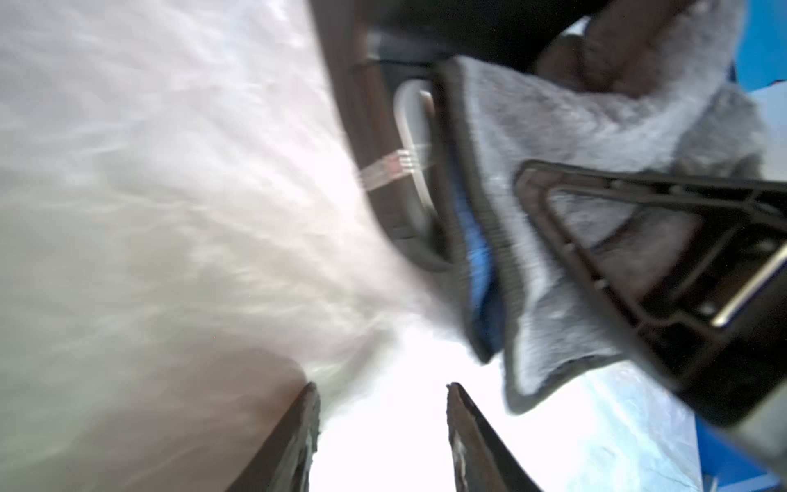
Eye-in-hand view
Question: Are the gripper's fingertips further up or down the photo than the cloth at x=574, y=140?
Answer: Down.

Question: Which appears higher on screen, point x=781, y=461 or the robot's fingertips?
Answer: The robot's fingertips.

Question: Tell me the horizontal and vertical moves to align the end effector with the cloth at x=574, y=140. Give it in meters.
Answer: 0.064 m to the right, then 0.075 m up.

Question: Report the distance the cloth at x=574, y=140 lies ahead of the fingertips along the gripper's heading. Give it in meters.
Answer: About 0.036 m.

